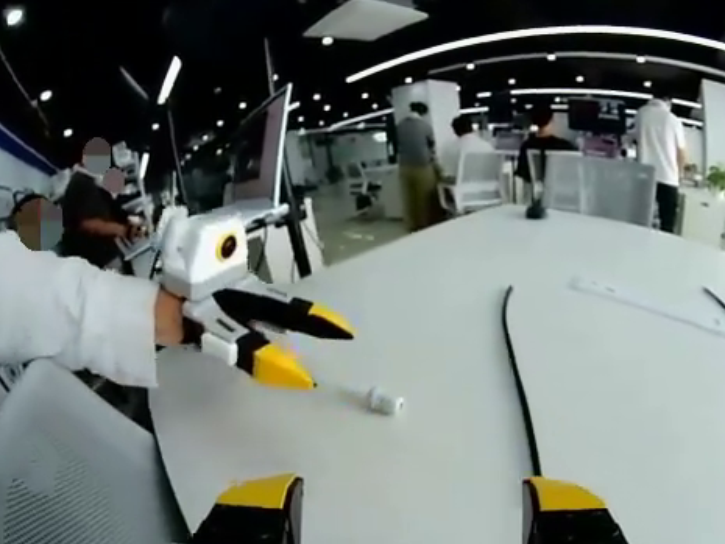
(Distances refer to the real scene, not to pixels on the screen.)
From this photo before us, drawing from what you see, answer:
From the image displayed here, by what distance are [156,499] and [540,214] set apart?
1045 mm

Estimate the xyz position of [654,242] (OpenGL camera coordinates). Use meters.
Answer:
(0.741, 0.114, -0.607)

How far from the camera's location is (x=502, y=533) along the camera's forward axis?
0.146 m

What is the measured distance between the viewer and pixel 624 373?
0.249m

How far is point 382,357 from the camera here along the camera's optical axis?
36.3cm

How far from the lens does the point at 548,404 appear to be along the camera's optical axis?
0.244m

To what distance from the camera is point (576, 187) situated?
3.341 feet

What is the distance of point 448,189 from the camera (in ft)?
9.223

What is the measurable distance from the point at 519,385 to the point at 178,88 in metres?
4.893

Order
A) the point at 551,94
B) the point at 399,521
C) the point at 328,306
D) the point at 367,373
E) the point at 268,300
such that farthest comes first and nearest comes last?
the point at 551,94 > the point at 328,306 > the point at 367,373 > the point at 268,300 > the point at 399,521

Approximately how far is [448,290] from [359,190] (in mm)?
4420

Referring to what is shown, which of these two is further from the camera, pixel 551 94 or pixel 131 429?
pixel 551 94

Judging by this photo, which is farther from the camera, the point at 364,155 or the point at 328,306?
the point at 364,155

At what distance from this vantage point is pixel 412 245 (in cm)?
75.5

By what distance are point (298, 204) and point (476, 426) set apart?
62.9 cm

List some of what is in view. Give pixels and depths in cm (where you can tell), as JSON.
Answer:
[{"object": "grey mesh chair", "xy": [58, 527]}, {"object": "gland", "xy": [384, 398], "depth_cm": 28.5}]

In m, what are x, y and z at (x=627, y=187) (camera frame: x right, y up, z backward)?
(0.894, 0.339, -0.850)

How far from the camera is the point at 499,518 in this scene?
158 millimetres
